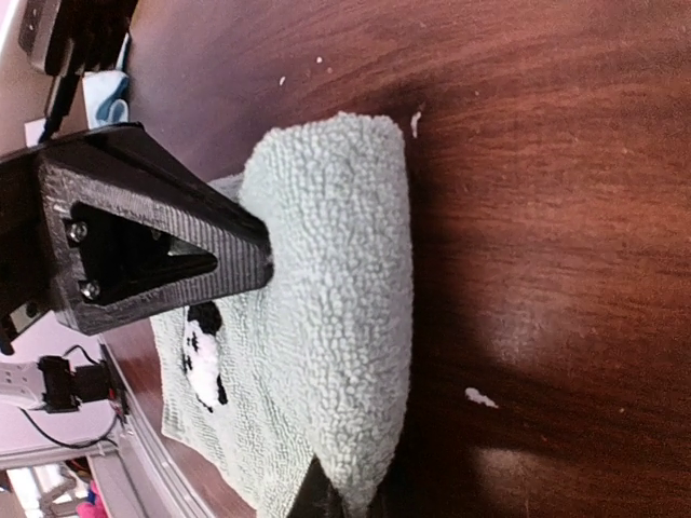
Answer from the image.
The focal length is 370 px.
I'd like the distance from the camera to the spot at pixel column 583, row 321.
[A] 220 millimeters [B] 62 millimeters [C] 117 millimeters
B
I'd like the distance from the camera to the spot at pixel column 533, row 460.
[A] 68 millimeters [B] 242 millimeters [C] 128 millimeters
A
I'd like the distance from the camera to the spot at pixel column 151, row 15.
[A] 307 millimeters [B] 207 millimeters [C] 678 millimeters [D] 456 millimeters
A
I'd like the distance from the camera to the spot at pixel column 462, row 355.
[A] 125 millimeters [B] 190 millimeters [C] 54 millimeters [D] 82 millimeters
D
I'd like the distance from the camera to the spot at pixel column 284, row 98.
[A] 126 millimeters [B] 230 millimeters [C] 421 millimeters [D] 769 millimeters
A
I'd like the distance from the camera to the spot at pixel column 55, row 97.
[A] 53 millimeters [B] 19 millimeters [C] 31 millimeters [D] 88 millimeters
D
